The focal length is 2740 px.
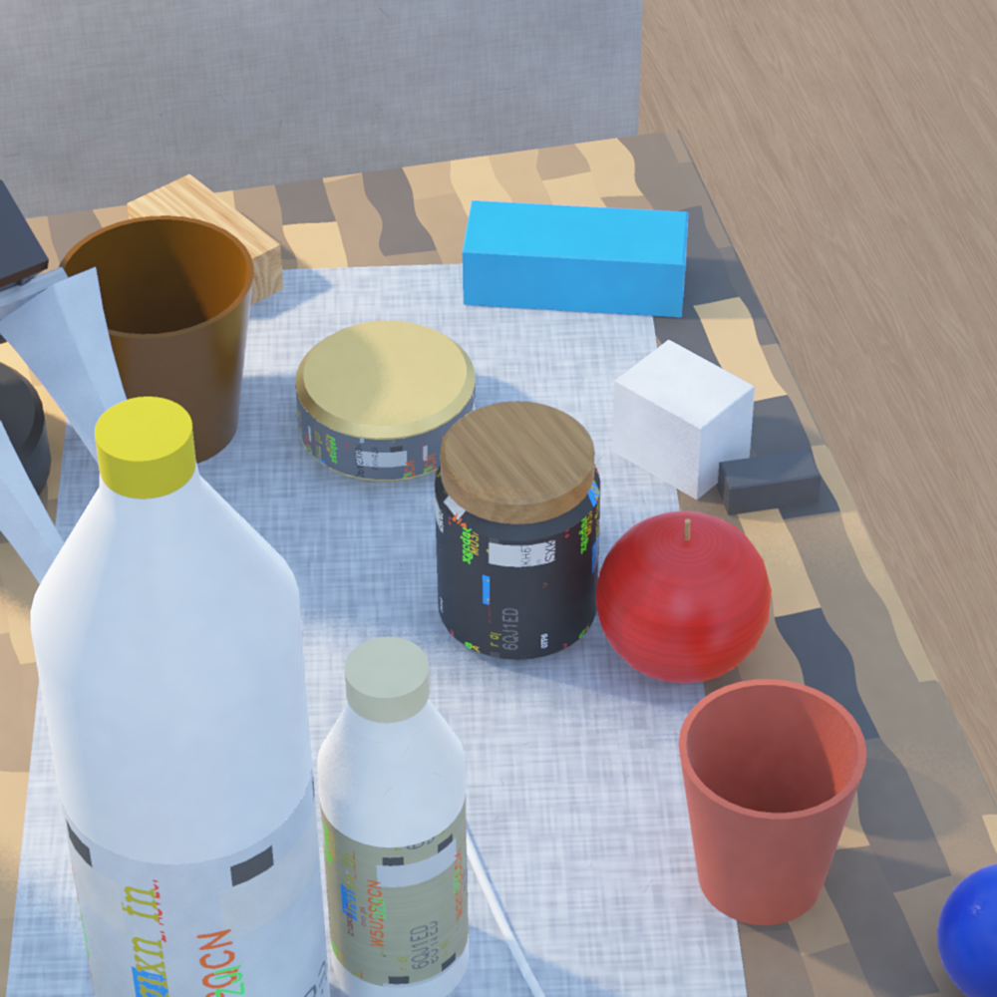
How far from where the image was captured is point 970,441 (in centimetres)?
269.5

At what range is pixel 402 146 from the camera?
63.29 inches

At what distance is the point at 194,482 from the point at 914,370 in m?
1.99

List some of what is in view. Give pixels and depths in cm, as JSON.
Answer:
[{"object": "block", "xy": [769, 482], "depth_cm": 126.1}, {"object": "cup", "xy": [768, 772], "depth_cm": 111.0}]

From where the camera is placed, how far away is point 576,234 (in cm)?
136.9

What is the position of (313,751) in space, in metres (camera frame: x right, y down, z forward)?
(-0.078, 0.107, 1.164)

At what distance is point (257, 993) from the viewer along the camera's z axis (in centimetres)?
97.8

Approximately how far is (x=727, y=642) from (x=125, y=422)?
381 mm

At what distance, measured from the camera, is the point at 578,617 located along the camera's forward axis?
1.19 m

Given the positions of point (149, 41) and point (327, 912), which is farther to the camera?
point (149, 41)

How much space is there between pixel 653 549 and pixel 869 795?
0.14 m

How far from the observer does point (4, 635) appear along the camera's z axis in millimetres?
1216

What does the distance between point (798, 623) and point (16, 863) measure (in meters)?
0.36

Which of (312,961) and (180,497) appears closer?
(180,497)

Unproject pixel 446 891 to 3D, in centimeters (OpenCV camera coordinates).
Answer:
(-2.0, 14.7, 102.8)

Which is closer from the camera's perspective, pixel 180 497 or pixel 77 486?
pixel 180 497

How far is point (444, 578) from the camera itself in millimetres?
1189

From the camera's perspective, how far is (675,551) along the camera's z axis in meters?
1.15
